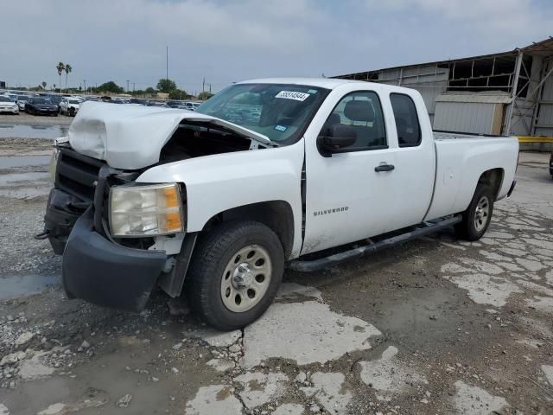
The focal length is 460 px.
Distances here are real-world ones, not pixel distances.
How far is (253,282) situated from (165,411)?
1.16 meters

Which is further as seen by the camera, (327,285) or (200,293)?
(327,285)

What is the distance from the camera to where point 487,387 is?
2.95m

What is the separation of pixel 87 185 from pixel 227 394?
1.81 metres

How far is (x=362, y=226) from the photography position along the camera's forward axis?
4.21 m

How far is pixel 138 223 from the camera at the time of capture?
2.82 metres

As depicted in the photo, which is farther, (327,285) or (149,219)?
(327,285)

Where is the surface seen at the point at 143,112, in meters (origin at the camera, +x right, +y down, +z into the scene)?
(-0.93, -0.66, 3.20)

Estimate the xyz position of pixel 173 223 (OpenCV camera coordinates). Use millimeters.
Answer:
(-642, 99, 2838)

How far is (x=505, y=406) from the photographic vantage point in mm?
2781

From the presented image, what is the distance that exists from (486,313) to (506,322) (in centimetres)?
18

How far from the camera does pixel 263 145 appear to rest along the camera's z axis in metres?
3.52

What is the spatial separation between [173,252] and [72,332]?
3.41 ft

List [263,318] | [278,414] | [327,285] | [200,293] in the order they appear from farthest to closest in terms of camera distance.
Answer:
[327,285]
[263,318]
[200,293]
[278,414]

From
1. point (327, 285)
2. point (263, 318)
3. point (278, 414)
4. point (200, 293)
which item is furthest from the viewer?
point (327, 285)

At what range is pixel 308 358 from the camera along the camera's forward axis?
10.3 ft

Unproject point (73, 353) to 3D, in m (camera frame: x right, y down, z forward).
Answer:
(-1.36, 0.97, 3.06)

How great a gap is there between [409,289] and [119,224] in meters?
2.90

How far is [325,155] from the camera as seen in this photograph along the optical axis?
12.1 ft

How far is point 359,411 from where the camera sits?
2654 mm

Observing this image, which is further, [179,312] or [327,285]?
[327,285]

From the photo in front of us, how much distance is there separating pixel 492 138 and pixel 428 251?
1.73m

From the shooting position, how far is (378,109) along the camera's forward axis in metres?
4.33
